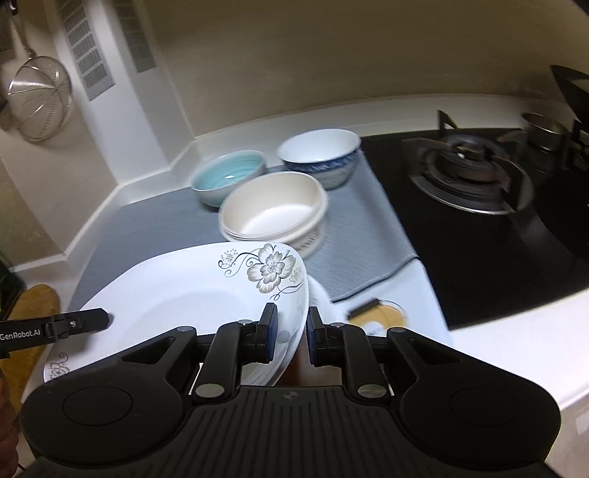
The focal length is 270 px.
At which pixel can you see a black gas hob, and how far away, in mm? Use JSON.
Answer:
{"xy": [479, 195], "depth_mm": 285}

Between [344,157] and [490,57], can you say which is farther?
[490,57]

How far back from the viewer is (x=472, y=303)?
203 millimetres

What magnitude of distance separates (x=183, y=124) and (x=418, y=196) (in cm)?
51.5

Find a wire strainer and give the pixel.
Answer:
[41,99]

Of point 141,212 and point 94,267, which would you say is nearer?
point 94,267

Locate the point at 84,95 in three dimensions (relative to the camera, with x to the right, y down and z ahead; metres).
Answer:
(-0.413, -0.304, 0.363)

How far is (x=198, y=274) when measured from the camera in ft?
0.653

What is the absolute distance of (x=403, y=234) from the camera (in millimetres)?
248

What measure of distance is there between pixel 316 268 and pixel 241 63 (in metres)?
0.465

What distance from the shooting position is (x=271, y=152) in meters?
0.533

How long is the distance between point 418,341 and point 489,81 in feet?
2.257

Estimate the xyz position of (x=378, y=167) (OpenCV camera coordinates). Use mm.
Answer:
(128, -124, 393)

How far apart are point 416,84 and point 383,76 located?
0.077 m

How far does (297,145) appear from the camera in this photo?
1.329 ft

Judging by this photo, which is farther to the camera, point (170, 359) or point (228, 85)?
point (228, 85)

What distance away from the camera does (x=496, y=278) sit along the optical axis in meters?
0.210

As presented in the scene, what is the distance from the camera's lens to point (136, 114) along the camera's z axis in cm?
41.0

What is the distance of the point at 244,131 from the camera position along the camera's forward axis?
56.9cm

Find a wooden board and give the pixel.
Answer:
(37, 305)
